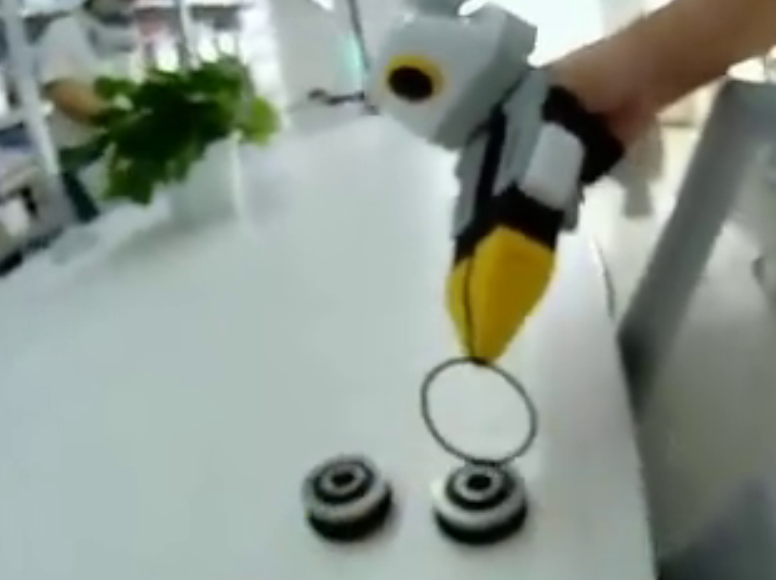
Where, left or right, would the plant be in a top-bottom flipped copy of the picture?

Left.

If only the left half of the picture were kept, would the plant be cropped out?

No.

